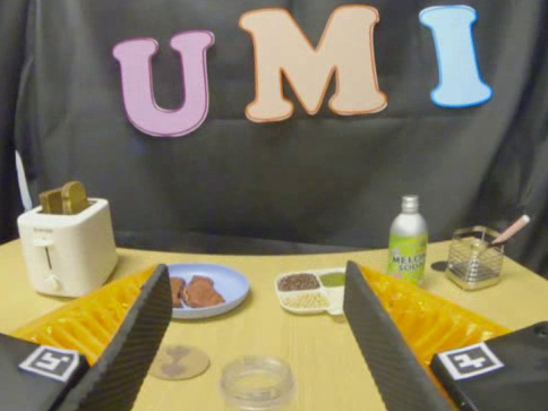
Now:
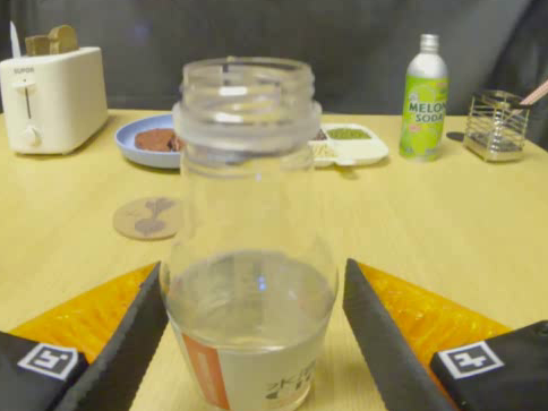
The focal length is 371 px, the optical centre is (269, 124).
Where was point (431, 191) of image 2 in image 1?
hidden
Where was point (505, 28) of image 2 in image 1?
[487, 154]
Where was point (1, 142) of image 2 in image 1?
[22, 279]
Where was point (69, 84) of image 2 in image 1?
[84, 243]
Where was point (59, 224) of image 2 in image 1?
hidden
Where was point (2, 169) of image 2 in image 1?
[28, 311]
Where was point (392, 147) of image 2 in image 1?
hidden
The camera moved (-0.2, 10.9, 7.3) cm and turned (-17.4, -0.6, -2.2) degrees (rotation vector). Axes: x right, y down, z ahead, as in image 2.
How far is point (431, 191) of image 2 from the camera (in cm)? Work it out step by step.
Match in image 1: hidden, so can't triangulate
Estimated depth: about 39.2 cm
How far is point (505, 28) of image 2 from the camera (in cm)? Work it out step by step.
Match in image 1: (487, 154)
Lens distortion: too large to triangulate
Estimated depth: about 68.5 cm
